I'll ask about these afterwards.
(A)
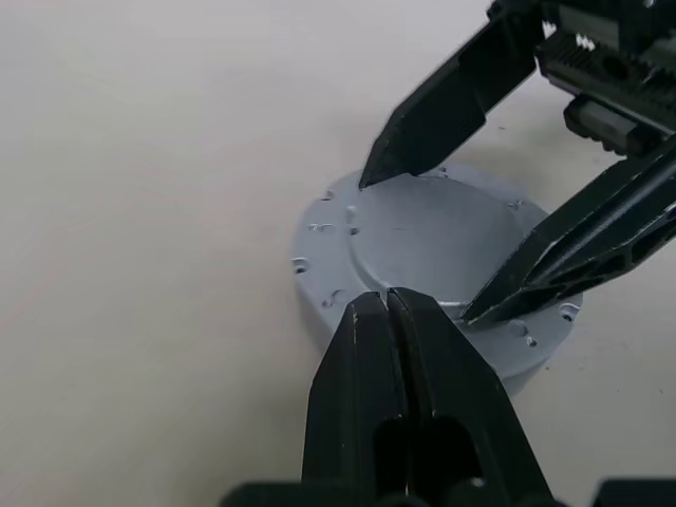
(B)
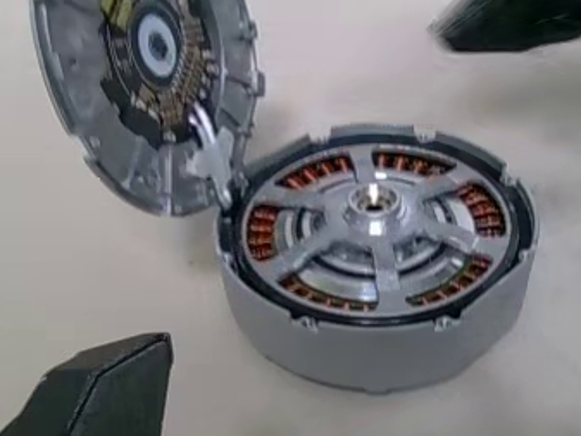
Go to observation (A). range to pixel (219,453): 0.109 m
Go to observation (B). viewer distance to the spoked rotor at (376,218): 0.162 m
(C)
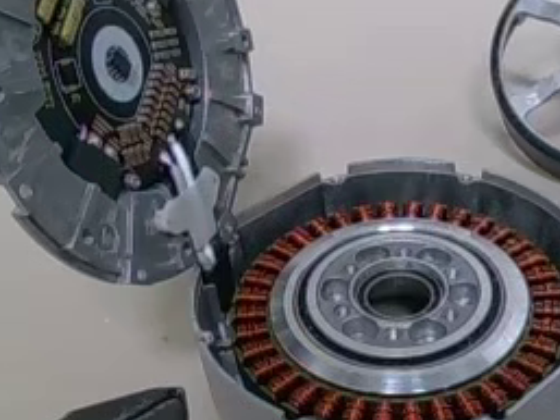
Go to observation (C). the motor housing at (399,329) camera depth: 0.151 m
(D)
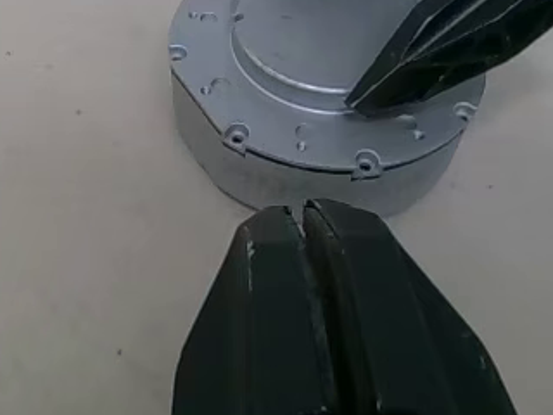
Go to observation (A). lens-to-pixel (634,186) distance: 0.091 m
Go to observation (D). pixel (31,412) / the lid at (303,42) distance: 0.109 m
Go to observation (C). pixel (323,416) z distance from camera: 0.138 m
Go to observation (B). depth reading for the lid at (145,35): 0.152 m
